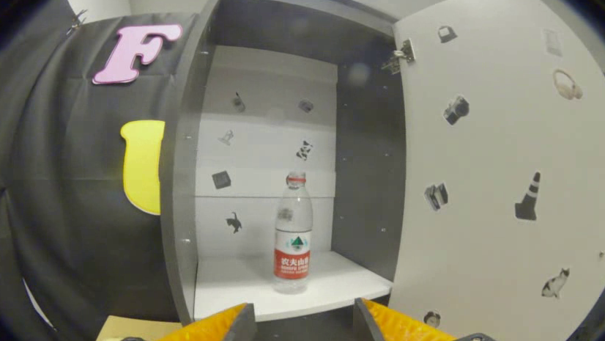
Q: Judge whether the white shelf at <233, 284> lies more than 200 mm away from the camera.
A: Yes
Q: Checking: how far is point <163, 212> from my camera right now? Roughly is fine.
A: 223 mm
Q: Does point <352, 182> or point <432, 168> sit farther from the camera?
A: Point <352, 182>
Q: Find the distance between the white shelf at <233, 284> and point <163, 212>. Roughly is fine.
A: 253 mm
